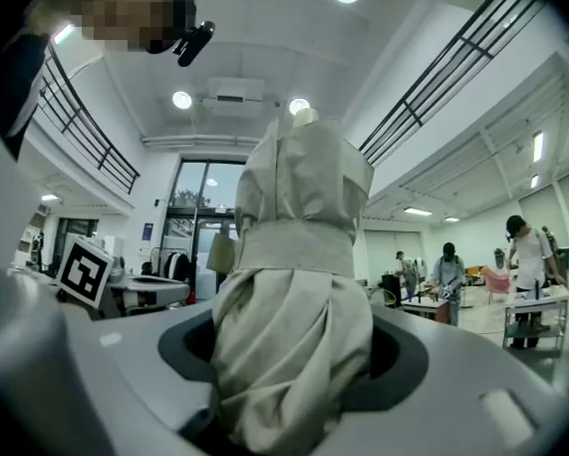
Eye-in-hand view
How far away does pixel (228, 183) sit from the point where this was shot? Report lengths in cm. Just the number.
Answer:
411.1
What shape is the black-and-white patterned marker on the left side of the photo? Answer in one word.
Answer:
Square
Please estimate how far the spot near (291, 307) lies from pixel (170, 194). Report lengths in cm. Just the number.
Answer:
489.8
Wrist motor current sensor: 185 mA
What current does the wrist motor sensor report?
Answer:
The wrist motor current sensor reads 185 mA.
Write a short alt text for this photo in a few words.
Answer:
Wrapped fabric bundle in a bright indoor workspace
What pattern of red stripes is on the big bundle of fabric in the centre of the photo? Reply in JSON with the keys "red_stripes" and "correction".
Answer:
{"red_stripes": false, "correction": "The fabric has no red stripes; it is a plain greyish-beige."}
